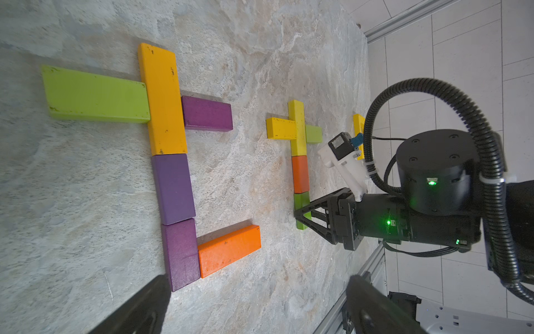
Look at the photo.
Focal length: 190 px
How far ahead, along the approach direction, is the yellow-orange block at (156, 59) from the gripper fingers in centimeters? Number only.

12.8

How far does the arm still need to advance before the fingertips are even with the foot block at (230, 247) in centimeters? Number only.

9.4

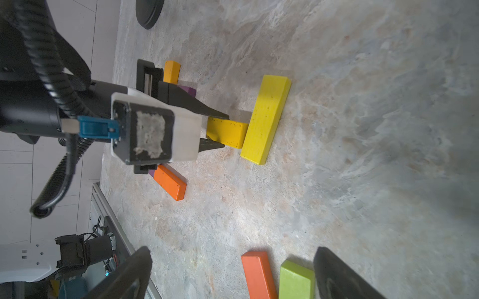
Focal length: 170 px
How far ahead, along the approach direction, is the yellow block at (275, 84) from the gripper fingers in centimeters? Number only.

13.4

How far does the arm still need to advance before the fingertips are even with the short orange block at (258, 274) in centimeters? Number only.

5.2

